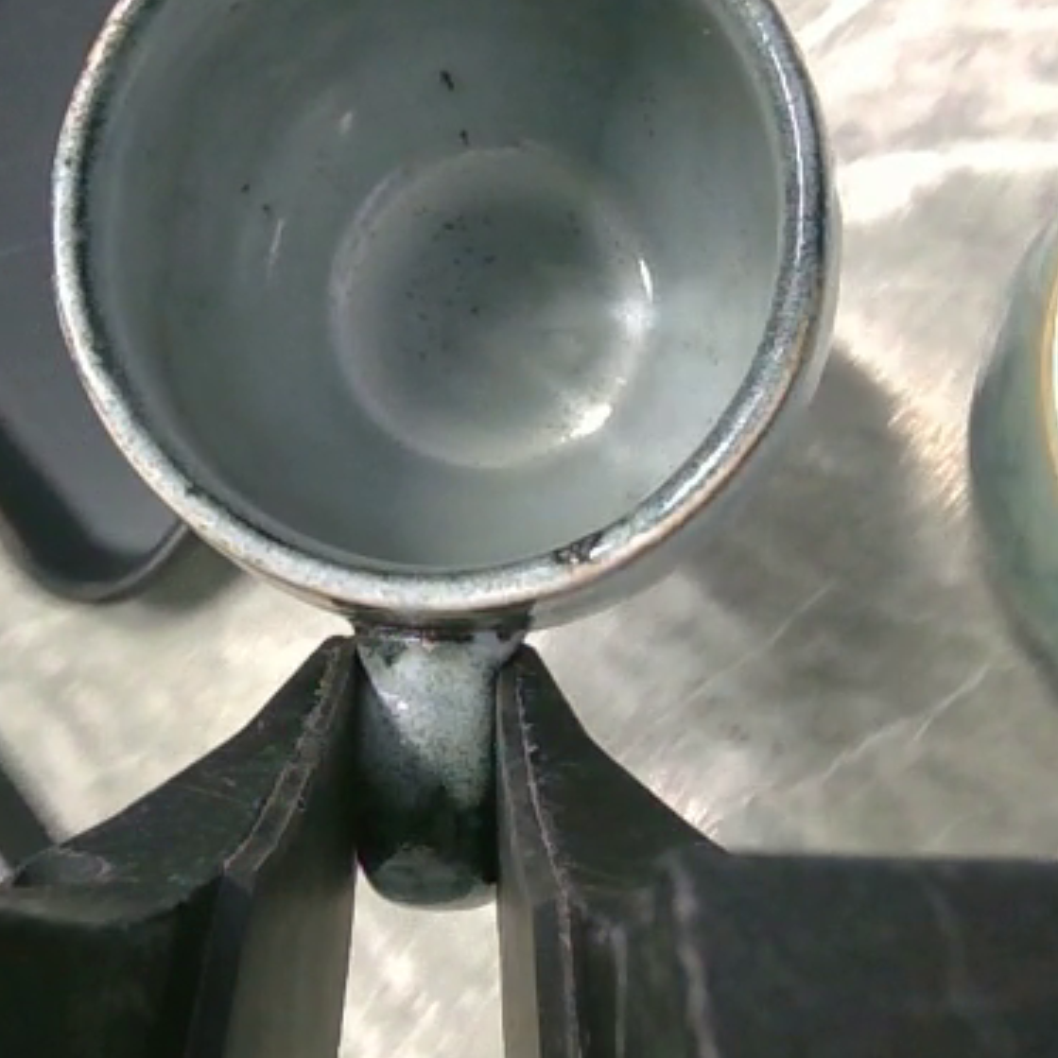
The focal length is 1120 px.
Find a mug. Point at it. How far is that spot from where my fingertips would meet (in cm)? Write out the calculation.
Where the fingertips would meet: at (426, 669), depth ≈ 14.9 cm
Mug: at (449, 211), depth ≈ 14.4 cm
Ahead = object depth - fingertip depth = 14.4 - 14.9 = -0.5 cm
Right of the fingertips ≈ 0.3 cm
Down from the fingertips ≈ -6.0 cm
Total distance = sqrt(ahead^2 + right^2 + down^2) = sqrt((-0.5)^2 + 0.3^2 + (-6.0)^2) = 6.0 cm
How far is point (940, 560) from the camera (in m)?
0.225
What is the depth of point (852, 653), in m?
0.230
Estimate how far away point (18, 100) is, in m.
0.348
